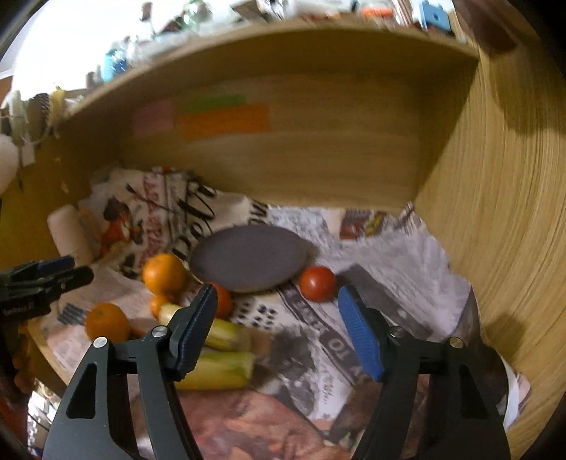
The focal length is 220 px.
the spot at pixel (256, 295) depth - 291 mm.
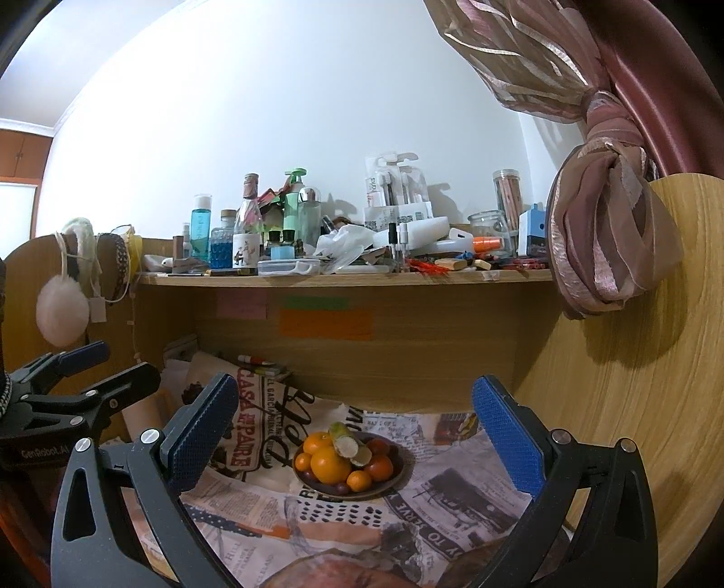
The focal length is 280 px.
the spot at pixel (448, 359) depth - 552 mm.
